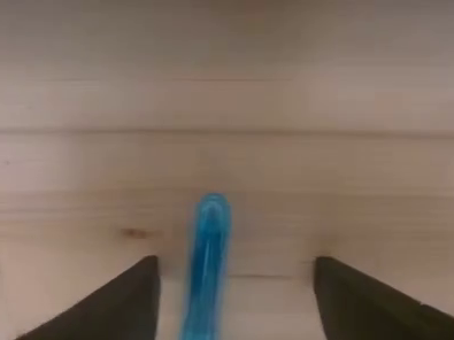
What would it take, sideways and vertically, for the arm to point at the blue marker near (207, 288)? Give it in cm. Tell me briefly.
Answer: 1 cm to the left and 0 cm down should do it.
